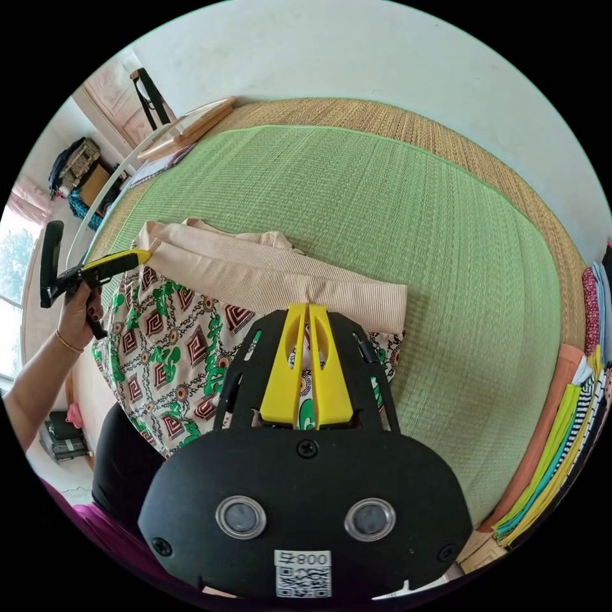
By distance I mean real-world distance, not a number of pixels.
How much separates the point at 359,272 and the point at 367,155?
26.5cm

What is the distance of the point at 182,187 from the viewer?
0.32m

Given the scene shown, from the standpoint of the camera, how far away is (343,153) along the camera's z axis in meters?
0.27

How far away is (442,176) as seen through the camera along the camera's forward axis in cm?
23.2

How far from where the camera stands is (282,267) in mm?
222

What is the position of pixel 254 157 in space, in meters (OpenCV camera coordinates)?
(-0.122, -0.338, 0.298)

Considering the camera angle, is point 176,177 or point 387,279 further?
point 176,177

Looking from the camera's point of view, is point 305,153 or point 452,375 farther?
point 305,153

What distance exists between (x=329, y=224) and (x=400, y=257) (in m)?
0.11

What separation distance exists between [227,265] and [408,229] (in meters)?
0.27

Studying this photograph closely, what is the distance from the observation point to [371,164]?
256mm

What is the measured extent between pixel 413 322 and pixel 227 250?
0.908 feet

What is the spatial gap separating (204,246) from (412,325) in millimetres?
328

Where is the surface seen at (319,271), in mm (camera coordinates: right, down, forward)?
(11, -48, 216)

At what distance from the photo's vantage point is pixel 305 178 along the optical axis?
266 mm

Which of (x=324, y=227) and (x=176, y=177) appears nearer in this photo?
(x=324, y=227)

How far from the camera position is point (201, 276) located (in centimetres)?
23.2

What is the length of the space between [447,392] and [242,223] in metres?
0.39

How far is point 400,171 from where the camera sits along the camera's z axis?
0.807 ft

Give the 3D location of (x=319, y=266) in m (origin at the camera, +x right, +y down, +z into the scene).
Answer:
(0.012, -0.055, 0.217)

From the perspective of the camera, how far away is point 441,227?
21.8 cm
